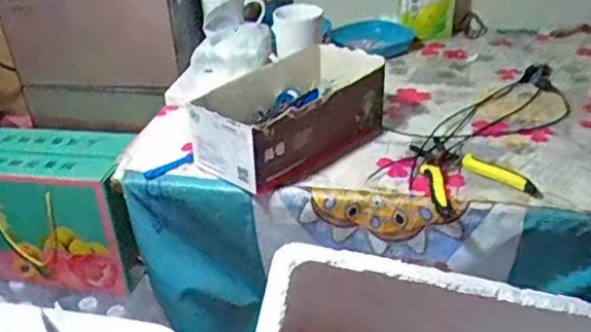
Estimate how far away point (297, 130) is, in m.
0.805
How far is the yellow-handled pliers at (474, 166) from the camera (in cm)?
78.5
